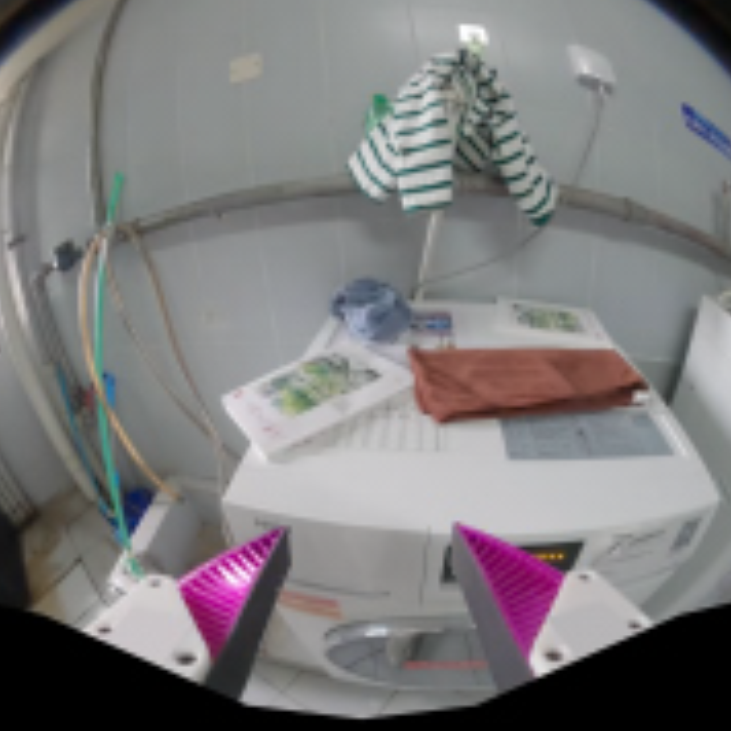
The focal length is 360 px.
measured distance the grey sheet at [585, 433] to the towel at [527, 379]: 4.5 inches
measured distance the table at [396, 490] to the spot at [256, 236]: 28.3 inches
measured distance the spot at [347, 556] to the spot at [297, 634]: 12.5 inches
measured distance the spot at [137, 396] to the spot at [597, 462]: 55.2 inches
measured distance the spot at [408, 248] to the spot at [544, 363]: 16.5 inches
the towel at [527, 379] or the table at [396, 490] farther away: the towel
